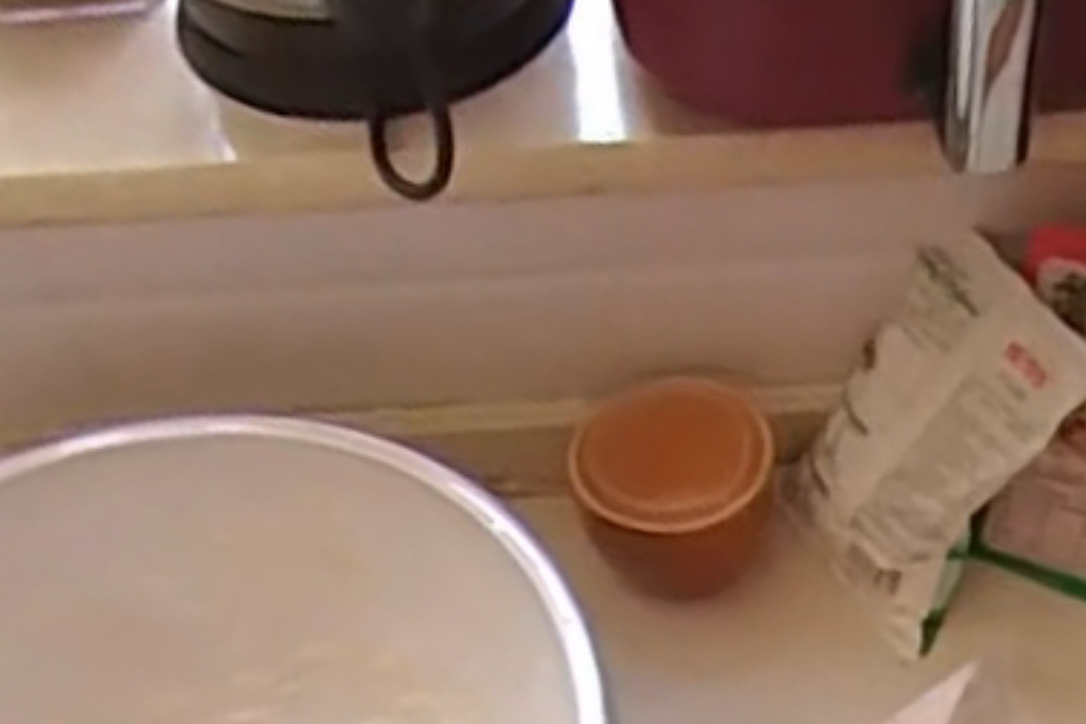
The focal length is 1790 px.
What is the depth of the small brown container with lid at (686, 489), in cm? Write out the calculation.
Edge pixels: (673, 377), (673, 600)
True size: about 9.7 cm
Size in the image = 600 - 377 = 223 px
Depth = focal length * true size / size in the image = 1790 * 9.7 / 223 = 77.9 cm
